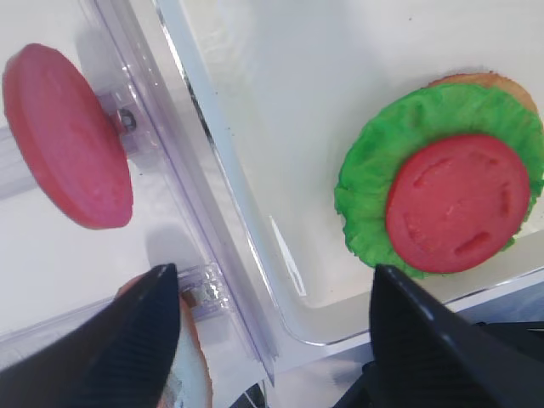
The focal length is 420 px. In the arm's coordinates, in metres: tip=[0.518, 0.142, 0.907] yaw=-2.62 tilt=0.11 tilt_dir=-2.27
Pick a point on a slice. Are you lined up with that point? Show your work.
Slice: at (69, 142)
Going straight down, the gripper lands at: (250, 164)
Gap right in the picture ≈ -0.070 m
Gap up in the picture ≈ 0.031 m
Picture right, in the arm's axes = (cos(yaw), sin(yaw)) = (cos(-2.62), sin(-2.62)) = (-0.867, -0.498)
Picture up, in the arm's axes = (-sin(yaw), cos(yaw)) = (0.498, -0.867)
Move = gap right × picture right + gap up × picture up = -0.070 × (-0.867, -0.498) + 0.031 × (0.498, -0.867) = (0.076, 0.008) m
Target = tip + move = (0.518, 0.142) + (0.076, 0.008) = (0.594, 0.150) m
Distance to move = √(0.076² + 0.008²) = 0.076 m
Lined up (within 0.02 m)? 0.076 ≥ 0.02, so no
